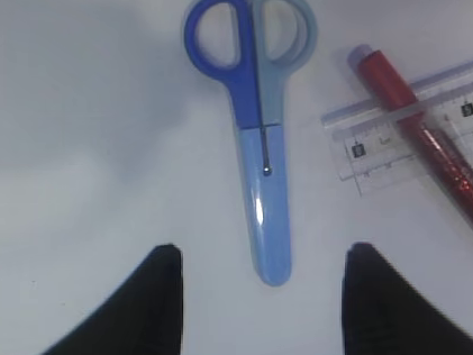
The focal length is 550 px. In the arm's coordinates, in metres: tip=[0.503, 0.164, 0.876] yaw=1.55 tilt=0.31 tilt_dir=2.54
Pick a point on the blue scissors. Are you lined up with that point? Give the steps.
Blue scissors: pixel (262, 127)
Where the gripper would land: (215, 182)
Offset right in the image ≈ 0.018 m
Offset up in the image ≈ 0.023 m
Image right, in the arm's axes = (cos(yaw), sin(yaw)) = (cos(1.55), sin(1.55)) = (0.021, 1.000)
Image up, in the arm's axes = (-sin(yaw), cos(yaw)) = (-1.000, 0.021)
Move = offset right × image right + offset up × image up = 0.018 × (0.021, 1.000) + 0.023 × (-1.000, 0.021) = (-0.023, 0.018) m
Goal = tip + move = (0.503, 0.164) + (-0.023, 0.018) = (0.480, 0.182) m
Distance to move = √((-0.023)² + 0.018²) = 0.029 m
Lined up (within 0.02 m)? 0.029 ≥ 0.02, so no
